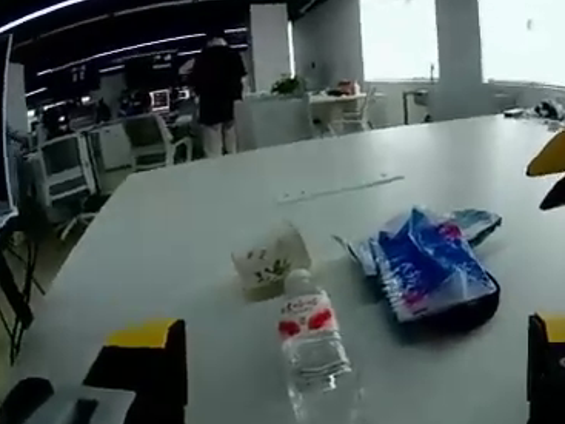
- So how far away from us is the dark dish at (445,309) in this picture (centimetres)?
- Close to 26.3 cm.
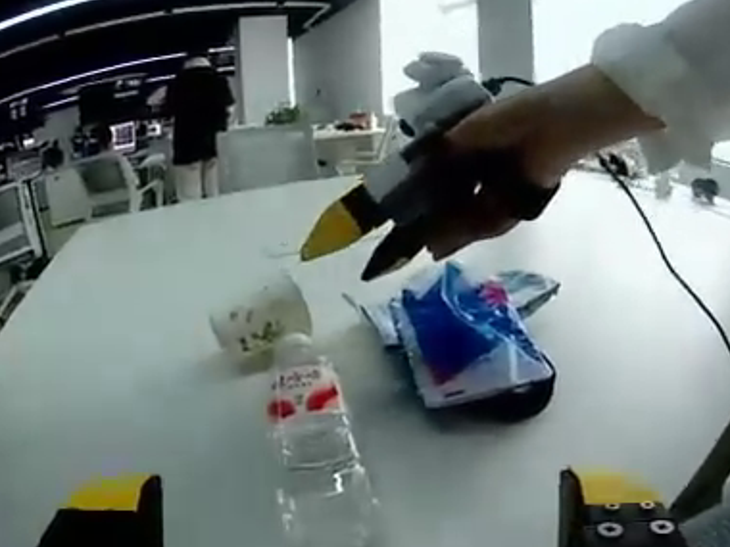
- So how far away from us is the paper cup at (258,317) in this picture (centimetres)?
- Close to 34.3 cm.
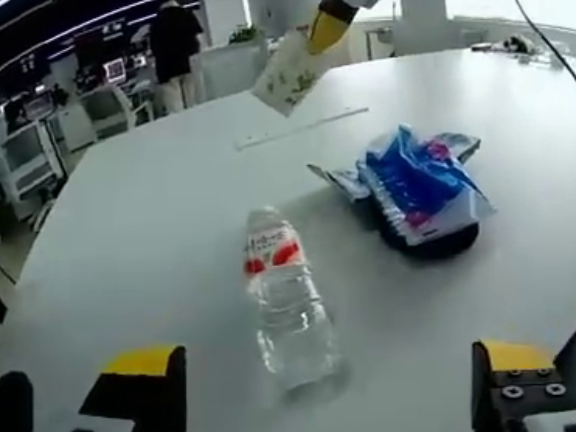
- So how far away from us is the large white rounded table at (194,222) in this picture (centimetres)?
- Close to 41.5 cm.
